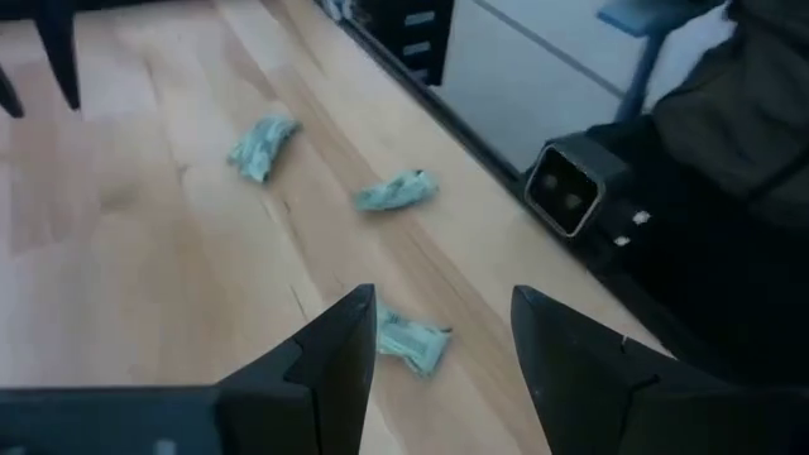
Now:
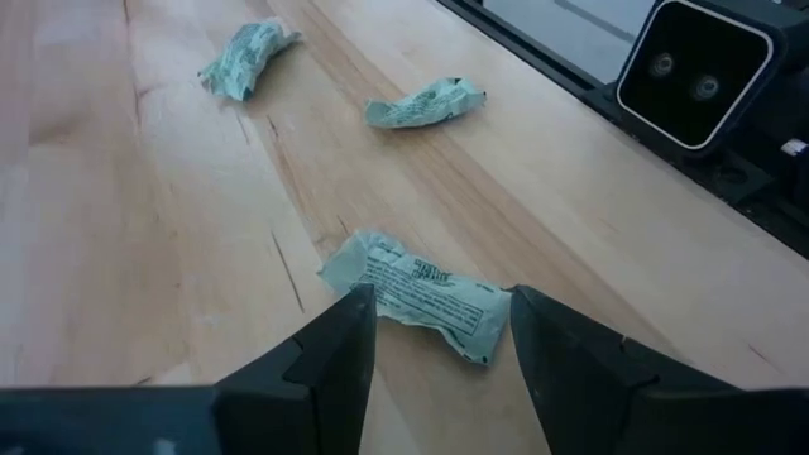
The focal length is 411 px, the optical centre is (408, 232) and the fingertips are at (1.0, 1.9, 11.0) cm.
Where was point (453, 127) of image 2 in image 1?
[415, 208]
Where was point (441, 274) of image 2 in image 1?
[404, 321]
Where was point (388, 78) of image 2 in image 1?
[369, 165]
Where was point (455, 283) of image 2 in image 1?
[412, 327]
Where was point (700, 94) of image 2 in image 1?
[569, 205]
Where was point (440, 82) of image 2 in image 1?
[406, 174]
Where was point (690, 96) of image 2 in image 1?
[565, 205]
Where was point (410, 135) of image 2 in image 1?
[384, 215]
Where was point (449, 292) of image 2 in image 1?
[409, 333]
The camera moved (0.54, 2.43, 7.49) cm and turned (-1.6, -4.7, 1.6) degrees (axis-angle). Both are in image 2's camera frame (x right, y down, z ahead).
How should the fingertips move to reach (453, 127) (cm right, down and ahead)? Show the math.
In image 1: (415, 208)
Lens distortion: small
Without the rotation = (415, 208) rotated by (1.6, 4.7, -1.6) degrees = (448, 196)
Disparity in y = 196 - 127 = 69 px
Pixels from centre = 196 - 232 = -36 px
Depth = (focal length * move down - pixels from centre * move ahead) / disparity = (411 * 2.43 - (-36) * 7.49) / 69 = (998.73 - (-269.64)) / 69 = 1268.37 / 69 = 18.4 cm
Right of the camera = (x - centre x) * depth / focal length = (453 - 408) * 18.4 / 411 = 2.0 cm
Down from the camera = (y - centre y) * depth / focal length = (127 - 232) * 18.4 / 411 = -4.7 cm
Offset = (right, down, depth) - fingertips = (2.0, -4.7, 18.4) - (1.0, 1.9, 11.0) = (1.0, -6.6, 7.4) cm
Would the fingertips close on that exact spot? no
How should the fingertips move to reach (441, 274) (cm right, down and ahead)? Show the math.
In image 1: (404, 321)
Lens distortion: small
Without the rotation = (404, 321) rotated by (1.6, 4.7, -1.6) degrees = (440, 309)
Disparity in y = 309 - 274 = 35 px
Pixels from centre = 309 - 232 = 77 px
Depth = (focal length * move down - pixels from centre * move ahead) / disparity = (411 * 2.43 - 77 * 7.49) / 35 = (998.73 - 576.73) / 35 = 422 / 35 = 12.1 cm
Right of the camera = (x - centre x) * depth / focal length = (441 - 408) * 12.1 / 411 = 1.0 cm
Down from the camera = (y - centre y) * depth / focal length = (274 - 232) * 12.1 / 411 = 1.2 cm
Offset = (right, down, depth) - fingertips = (1.0, 1.2, 12.1) - (1.0, 1.9, 11.0) = (0.0, -0.7, 1.1) cm
Would the fingertips close on that exact spot? maybe
